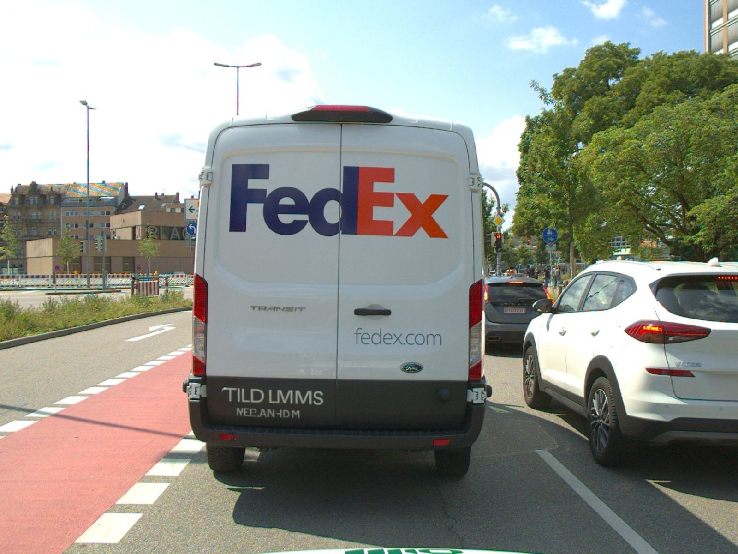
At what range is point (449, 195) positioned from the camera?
4.83 m

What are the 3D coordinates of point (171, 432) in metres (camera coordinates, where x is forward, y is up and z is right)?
(7.07, -1.40, -1.88)

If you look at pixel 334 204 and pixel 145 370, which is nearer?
pixel 334 204

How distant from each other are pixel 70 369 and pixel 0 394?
2.31 meters

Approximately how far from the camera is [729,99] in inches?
1223

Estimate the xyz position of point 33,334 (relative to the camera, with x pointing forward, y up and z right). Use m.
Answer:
(15.29, -1.13, -6.90)

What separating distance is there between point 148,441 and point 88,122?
5018cm

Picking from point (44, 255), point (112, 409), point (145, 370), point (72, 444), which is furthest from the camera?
point (44, 255)

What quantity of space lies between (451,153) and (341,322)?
127 cm

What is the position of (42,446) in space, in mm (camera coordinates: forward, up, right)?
(6472, -1402, -2843)

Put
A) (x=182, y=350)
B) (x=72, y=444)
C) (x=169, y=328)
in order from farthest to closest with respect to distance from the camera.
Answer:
(x=169, y=328)
(x=182, y=350)
(x=72, y=444)

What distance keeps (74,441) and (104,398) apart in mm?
2061

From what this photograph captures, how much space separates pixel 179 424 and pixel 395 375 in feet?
11.7

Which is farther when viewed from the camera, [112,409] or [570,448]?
[112,409]

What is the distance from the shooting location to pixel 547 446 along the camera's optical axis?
6891 millimetres

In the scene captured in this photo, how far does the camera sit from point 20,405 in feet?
27.5

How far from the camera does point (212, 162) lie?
192 inches

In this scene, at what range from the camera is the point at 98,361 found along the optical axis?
1234 centimetres

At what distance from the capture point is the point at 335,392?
4705 millimetres

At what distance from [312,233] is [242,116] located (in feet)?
2.93

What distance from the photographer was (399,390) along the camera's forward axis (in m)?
4.68

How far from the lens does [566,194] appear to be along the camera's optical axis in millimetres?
20099

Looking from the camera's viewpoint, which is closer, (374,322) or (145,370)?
(374,322)
